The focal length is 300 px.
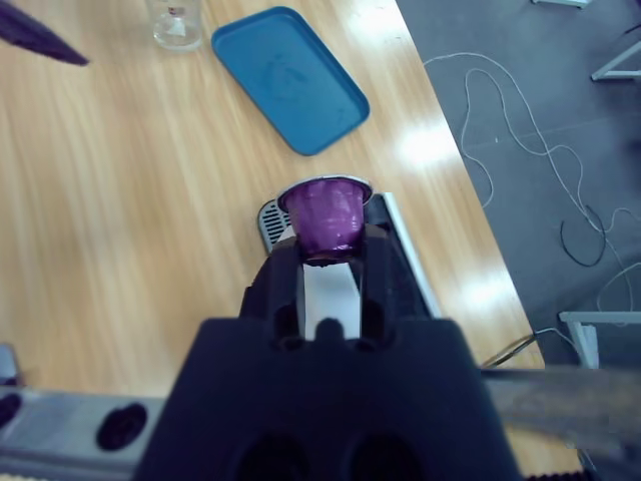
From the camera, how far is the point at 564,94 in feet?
6.65

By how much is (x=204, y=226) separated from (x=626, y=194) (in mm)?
2826

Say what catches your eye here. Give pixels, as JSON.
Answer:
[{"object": "purple capsule", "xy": [323, 210]}]

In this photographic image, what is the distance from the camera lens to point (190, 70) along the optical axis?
16.74 inches

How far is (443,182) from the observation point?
0.53m

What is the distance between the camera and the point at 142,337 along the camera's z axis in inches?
13.55

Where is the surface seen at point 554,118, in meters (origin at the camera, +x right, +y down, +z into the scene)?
(1.486, -0.888, 1.933)

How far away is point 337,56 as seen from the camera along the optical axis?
51.0cm

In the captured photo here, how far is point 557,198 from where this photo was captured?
1785mm

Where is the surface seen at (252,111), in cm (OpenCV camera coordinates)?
(-11.3, -21.2, 44.3)

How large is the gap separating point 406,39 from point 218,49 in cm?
35.2

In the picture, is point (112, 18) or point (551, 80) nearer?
point (112, 18)

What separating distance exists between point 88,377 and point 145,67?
402 millimetres

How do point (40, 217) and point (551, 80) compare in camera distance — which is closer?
point (40, 217)

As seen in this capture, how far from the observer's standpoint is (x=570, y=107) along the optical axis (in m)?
2.01

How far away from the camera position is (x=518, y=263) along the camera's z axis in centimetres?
158.8

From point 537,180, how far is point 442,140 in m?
1.60

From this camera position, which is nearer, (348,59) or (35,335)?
(35,335)
